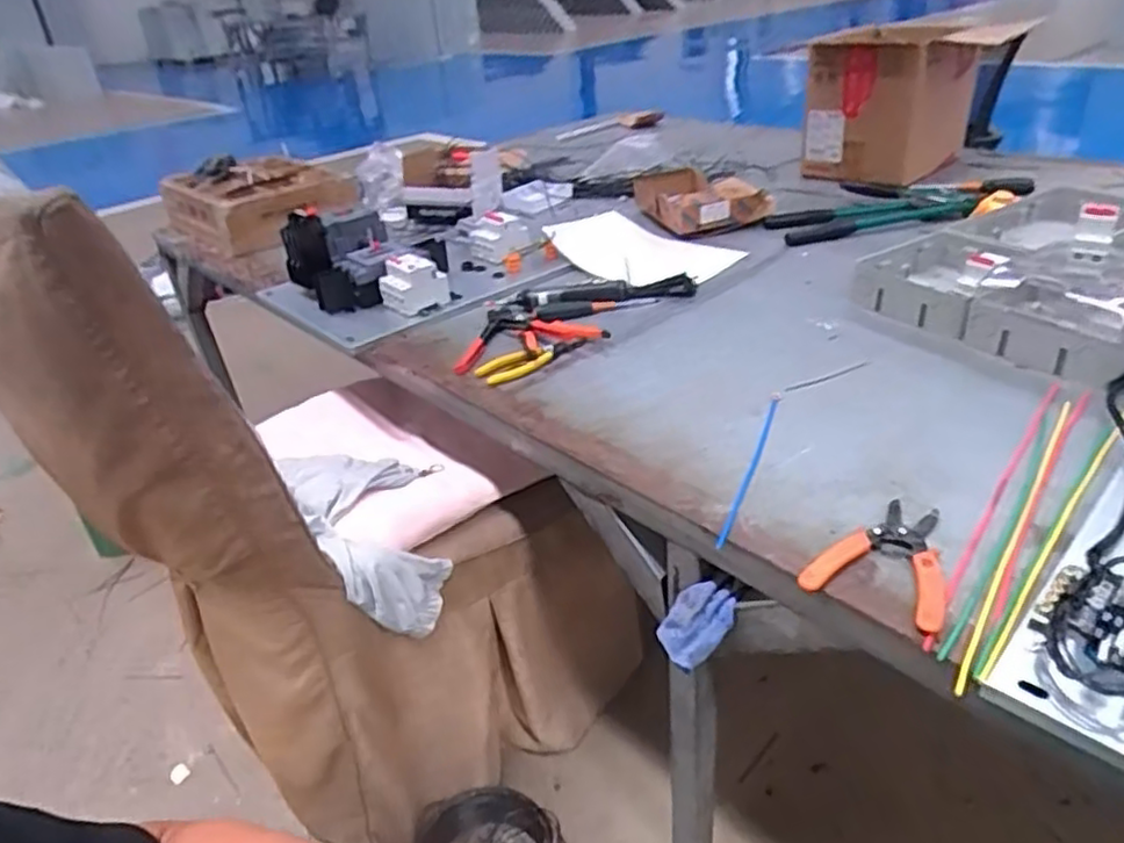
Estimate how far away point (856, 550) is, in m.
0.632
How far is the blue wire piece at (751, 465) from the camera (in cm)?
77.7
